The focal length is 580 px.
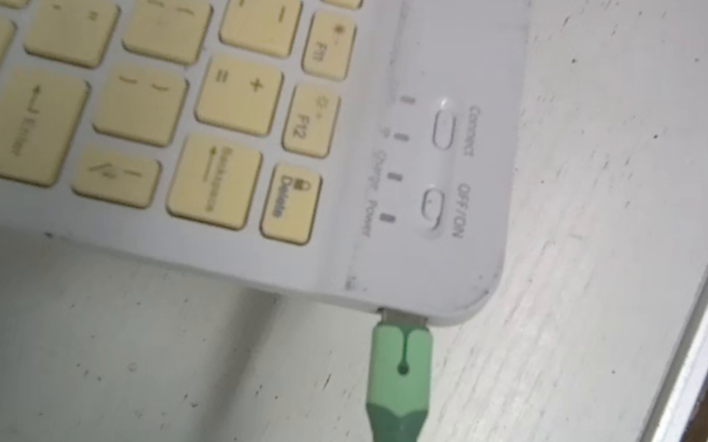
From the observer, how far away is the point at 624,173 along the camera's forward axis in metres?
0.179

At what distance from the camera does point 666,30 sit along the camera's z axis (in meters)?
0.183

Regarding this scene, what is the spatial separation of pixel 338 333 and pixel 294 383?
1.8 centimetres

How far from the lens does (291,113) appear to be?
110mm

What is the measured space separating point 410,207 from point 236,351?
0.086 m

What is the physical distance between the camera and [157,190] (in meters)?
0.105

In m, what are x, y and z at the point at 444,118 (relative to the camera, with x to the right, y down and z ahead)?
(0.017, -0.018, 0.111)

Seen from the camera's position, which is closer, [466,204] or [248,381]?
[466,204]

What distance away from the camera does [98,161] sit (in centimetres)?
10.5

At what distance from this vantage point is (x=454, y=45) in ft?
0.378

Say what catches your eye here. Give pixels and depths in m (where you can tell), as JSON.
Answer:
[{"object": "keyboard", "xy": [144, 5], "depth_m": 0.113}, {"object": "green cable", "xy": [396, 403]}]

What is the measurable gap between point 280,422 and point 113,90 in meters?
0.099

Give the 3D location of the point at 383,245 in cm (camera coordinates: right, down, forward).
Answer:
(0.6, 0.4, 10.4)

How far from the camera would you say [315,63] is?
0.370 ft

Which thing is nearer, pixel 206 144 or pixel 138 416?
pixel 206 144

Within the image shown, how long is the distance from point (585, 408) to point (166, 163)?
13.9 centimetres

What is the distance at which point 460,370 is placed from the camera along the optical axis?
17.2 centimetres
